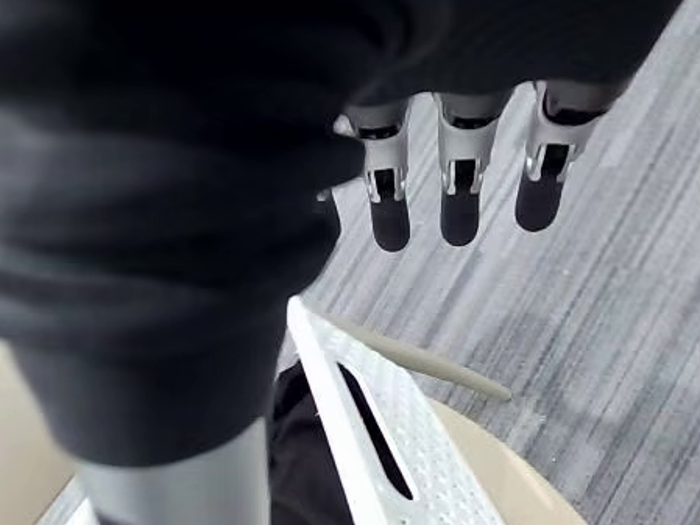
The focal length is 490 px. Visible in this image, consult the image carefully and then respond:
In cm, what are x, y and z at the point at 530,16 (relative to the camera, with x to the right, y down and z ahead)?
(2.7, -3.6, 7.6)

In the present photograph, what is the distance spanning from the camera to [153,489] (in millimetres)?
79

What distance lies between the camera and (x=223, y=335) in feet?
0.224

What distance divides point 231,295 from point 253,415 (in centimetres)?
2.8

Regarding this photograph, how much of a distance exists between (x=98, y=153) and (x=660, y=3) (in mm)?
83

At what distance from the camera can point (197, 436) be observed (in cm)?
7.7

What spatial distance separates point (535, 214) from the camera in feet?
0.625

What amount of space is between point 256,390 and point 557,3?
75 millimetres

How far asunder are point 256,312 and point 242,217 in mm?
15

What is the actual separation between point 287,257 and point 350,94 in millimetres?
22

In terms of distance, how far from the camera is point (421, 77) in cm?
8.6

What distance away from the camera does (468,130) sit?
162 millimetres

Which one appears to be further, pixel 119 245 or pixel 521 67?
pixel 521 67

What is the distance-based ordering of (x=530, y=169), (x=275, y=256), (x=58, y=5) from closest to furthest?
(x=58, y=5) → (x=275, y=256) → (x=530, y=169)

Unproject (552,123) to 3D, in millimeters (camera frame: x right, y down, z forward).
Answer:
(60, -41, 148)

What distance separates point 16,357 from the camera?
67 millimetres

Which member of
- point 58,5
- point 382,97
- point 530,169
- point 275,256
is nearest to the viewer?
point 58,5

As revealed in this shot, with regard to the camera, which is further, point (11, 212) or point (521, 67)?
point (521, 67)

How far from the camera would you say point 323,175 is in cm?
6.6

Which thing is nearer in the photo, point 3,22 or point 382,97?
point 3,22

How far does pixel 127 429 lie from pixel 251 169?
0.043 meters

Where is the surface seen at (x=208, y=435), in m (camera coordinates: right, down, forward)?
(-0.023, 0.028, 0.078)

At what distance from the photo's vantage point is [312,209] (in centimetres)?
6.8
